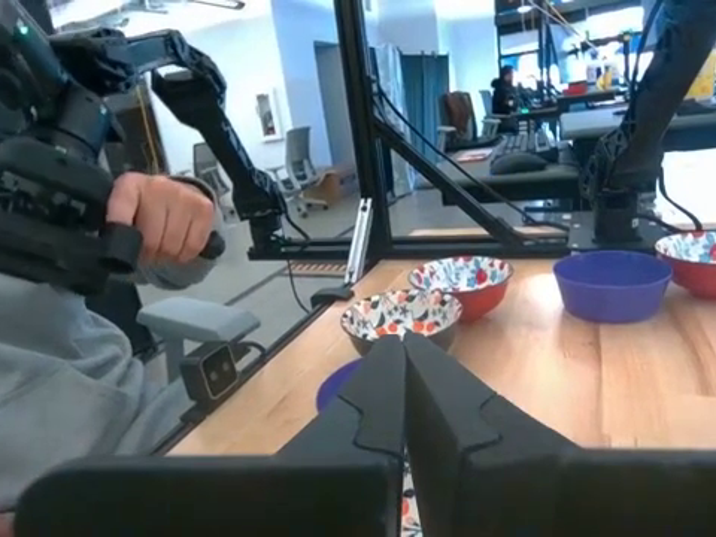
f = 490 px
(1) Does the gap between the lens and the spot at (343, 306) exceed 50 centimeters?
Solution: yes
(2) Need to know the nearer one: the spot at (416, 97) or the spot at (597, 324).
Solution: the spot at (597, 324)
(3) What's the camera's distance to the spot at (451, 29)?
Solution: about 412.9 centimeters
